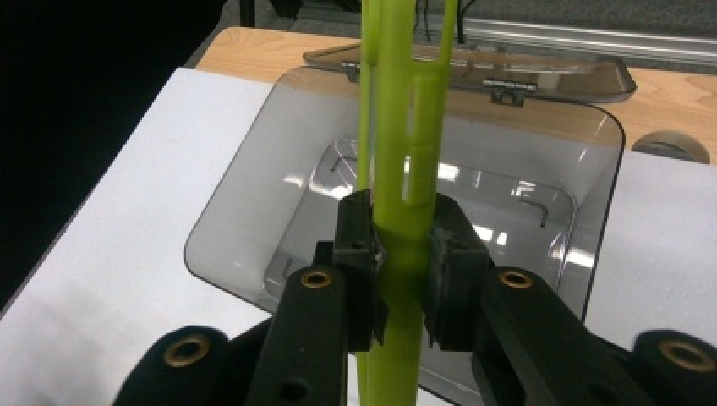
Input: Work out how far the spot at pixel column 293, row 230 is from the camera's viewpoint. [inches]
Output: 13.3 in
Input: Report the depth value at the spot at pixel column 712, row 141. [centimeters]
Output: 28.3 cm
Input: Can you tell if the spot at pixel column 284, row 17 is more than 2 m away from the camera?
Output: Nope
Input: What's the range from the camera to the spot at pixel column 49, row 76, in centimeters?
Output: 85.5 cm
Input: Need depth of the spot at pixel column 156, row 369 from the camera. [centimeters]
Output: 5.4 cm
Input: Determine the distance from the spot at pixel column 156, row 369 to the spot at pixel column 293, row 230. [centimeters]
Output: 28.6 cm
